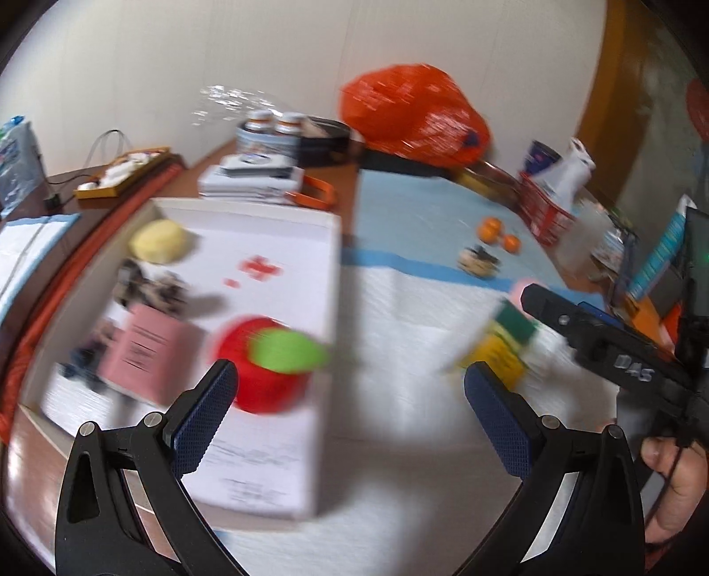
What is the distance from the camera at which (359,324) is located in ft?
0.827

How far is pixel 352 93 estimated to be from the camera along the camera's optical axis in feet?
1.606

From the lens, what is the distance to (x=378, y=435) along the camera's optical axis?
0.181m

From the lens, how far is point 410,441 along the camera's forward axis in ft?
0.591

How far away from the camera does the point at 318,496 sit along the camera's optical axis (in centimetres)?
14.2

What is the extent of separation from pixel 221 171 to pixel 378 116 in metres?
0.302

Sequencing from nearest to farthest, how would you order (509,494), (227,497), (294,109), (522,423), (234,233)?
(522,423) < (227,497) < (509,494) < (234,233) < (294,109)

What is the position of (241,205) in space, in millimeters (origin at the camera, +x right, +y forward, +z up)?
(-131, 298, 101)

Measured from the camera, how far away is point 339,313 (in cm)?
25.6

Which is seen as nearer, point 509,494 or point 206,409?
point 206,409

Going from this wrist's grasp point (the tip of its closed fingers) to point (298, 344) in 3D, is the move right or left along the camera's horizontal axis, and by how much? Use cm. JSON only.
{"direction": "left", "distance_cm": 3.1}

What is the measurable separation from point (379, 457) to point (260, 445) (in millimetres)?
85

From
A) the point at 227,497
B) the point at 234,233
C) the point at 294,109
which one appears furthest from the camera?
the point at 294,109

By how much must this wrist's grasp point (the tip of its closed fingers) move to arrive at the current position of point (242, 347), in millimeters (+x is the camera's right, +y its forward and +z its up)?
(-68, 30, -2)

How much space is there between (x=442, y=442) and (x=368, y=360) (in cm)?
9.4

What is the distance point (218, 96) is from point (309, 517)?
2.598 ft

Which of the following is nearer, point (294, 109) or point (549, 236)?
point (549, 236)

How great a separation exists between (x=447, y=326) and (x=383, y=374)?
95 mm

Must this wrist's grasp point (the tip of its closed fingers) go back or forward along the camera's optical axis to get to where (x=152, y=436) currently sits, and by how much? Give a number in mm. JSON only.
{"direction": "back", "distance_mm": 76}

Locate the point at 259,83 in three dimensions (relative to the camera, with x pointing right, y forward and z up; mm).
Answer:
(-247, 553, 559)

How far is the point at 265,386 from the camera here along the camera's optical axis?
0.152 meters

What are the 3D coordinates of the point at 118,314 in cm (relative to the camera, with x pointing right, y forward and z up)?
(-23.0, 19.7, -2.5)

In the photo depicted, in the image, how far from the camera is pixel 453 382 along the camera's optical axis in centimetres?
22.4

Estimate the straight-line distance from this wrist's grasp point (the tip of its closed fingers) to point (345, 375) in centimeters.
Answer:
8.9

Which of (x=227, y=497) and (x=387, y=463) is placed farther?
(x=387, y=463)

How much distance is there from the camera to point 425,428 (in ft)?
0.622

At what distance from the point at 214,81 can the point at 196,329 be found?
0.740m
